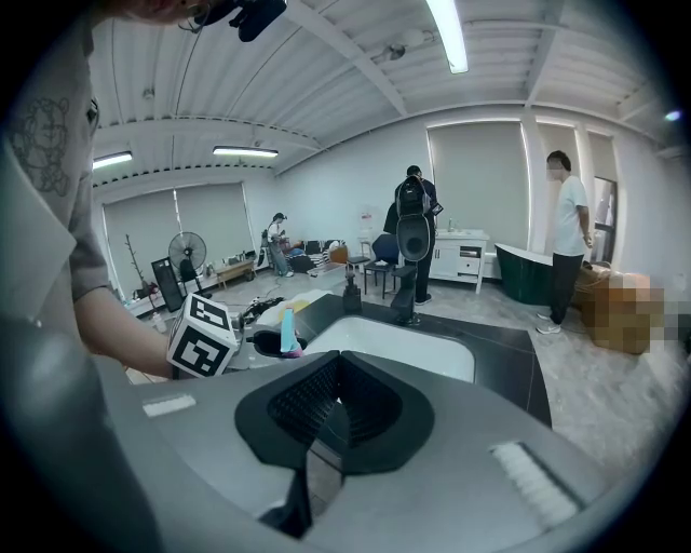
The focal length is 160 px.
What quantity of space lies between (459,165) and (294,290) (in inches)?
129.89

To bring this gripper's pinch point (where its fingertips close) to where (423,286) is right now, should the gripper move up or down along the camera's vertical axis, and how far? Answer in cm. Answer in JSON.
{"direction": "down", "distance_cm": 10.3}

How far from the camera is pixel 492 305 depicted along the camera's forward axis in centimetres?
153.9

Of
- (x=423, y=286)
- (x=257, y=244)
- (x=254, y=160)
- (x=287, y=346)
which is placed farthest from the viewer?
(x=257, y=244)

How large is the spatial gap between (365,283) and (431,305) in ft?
2.98

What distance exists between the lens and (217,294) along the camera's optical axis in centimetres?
292.7

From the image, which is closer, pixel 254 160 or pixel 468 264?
pixel 468 264

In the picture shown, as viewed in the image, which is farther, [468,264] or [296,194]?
[296,194]

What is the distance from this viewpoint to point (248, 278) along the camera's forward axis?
3484 millimetres

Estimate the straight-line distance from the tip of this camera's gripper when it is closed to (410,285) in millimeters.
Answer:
448

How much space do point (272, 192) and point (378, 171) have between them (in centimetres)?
298.3

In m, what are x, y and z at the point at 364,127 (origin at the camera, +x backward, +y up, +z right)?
(-2.227, 2.470, 0.342)

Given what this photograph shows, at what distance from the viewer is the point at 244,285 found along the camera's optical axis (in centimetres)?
319.9

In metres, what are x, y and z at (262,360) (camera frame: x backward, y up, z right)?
(-0.184, -0.112, -0.105)

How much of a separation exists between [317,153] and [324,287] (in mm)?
2897

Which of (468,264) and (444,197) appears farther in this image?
(444,197)

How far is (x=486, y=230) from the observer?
195.7 centimetres

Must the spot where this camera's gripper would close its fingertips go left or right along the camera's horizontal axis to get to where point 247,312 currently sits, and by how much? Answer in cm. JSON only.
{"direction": "left", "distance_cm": 123.0}

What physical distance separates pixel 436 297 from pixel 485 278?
970 millimetres

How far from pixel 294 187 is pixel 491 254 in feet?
14.17

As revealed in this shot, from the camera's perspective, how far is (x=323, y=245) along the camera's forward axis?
145.27 inches

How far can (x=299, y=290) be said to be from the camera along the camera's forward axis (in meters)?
2.66

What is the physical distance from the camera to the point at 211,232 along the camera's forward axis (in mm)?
3183

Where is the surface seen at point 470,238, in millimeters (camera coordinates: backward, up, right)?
(-1730, 440, 1579)

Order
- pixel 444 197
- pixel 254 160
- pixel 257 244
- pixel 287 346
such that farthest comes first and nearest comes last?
pixel 257 244 > pixel 254 160 > pixel 444 197 > pixel 287 346

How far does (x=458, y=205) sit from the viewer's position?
2106mm

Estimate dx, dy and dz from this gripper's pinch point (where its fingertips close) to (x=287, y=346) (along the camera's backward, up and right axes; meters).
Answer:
(-0.123, -0.058, -0.079)
